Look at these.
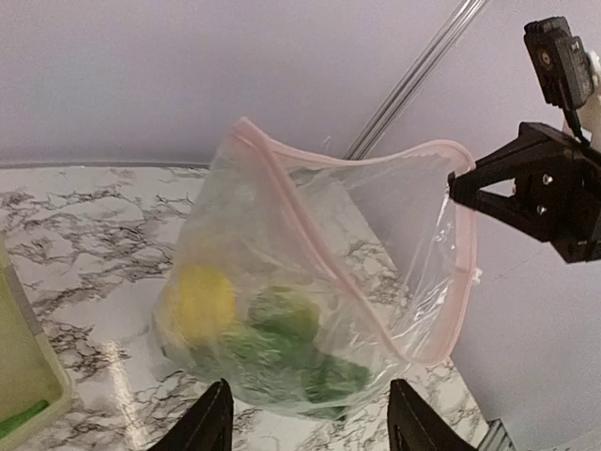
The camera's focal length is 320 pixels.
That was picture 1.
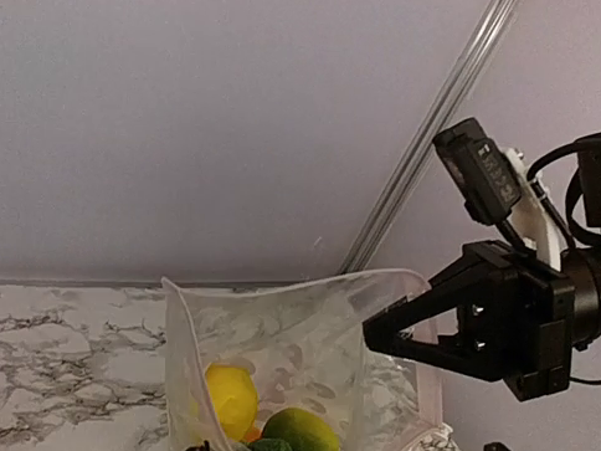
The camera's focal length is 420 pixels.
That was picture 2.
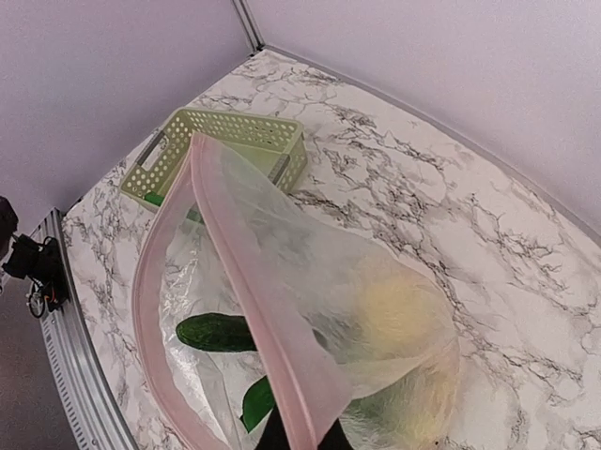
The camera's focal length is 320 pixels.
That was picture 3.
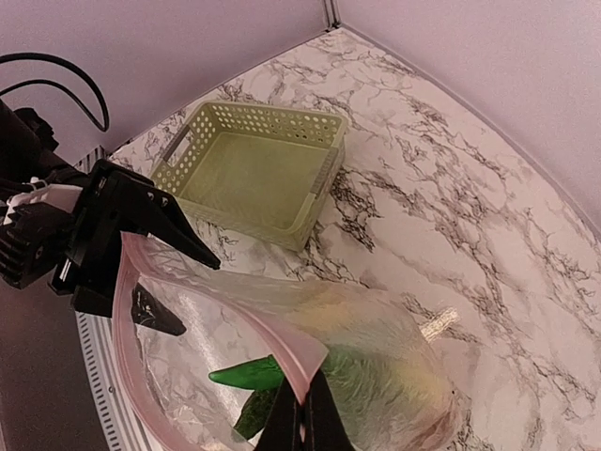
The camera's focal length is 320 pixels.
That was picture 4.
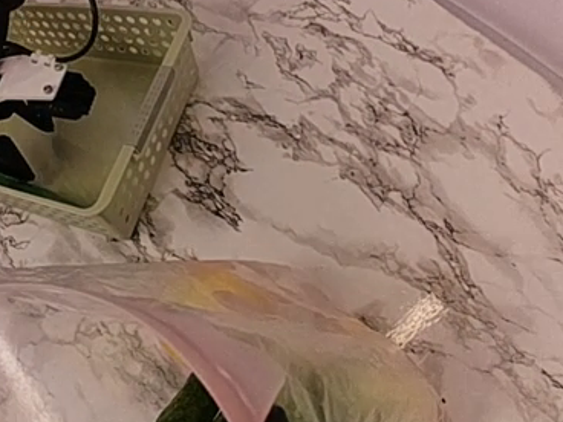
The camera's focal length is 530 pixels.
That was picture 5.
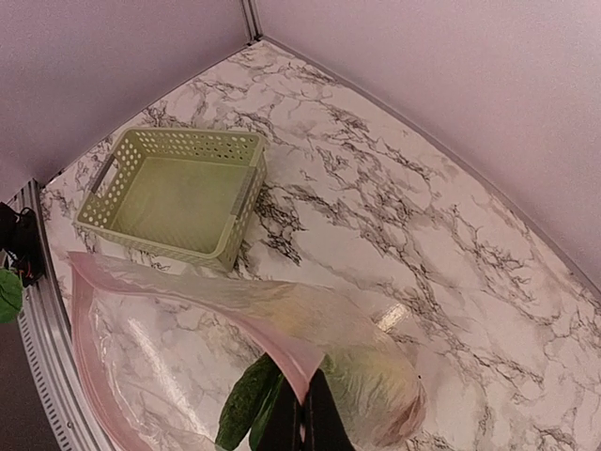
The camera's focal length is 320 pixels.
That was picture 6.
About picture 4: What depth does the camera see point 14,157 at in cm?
Looks like 16.0 centimetres.

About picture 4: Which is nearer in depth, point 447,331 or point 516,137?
It's point 447,331.

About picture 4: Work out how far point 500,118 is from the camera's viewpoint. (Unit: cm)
Depth: 48.6 centimetres.

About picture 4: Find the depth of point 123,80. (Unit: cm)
Its depth is about 66.2 centimetres.

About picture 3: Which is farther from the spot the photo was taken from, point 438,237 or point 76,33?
Point 76,33, it's more distant.

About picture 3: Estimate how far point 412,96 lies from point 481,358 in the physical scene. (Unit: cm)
Best guess: 44.6 centimetres.

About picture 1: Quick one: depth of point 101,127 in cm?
Its depth is about 42.3 centimetres.

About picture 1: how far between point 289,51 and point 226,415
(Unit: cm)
About 54.2 centimetres.

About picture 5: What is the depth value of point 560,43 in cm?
Maybe 45.8 centimetres.

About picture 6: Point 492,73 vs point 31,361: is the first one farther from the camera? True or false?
false

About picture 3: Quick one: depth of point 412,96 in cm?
53.2 centimetres from the camera.

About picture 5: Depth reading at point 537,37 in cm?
It's roughly 47.7 centimetres from the lens.

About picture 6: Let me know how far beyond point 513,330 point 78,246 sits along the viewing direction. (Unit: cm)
16.5 centimetres.

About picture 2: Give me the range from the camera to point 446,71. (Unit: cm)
The depth is 67.3 centimetres.

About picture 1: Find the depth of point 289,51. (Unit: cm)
I'd estimate 48.5 centimetres.

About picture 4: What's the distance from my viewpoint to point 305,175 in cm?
Point 305,175 sits about 52.9 centimetres away.

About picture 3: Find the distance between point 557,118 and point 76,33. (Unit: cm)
About 89.9 centimetres, straight-line.

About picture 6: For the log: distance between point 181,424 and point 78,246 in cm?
I get 38.6 centimetres.

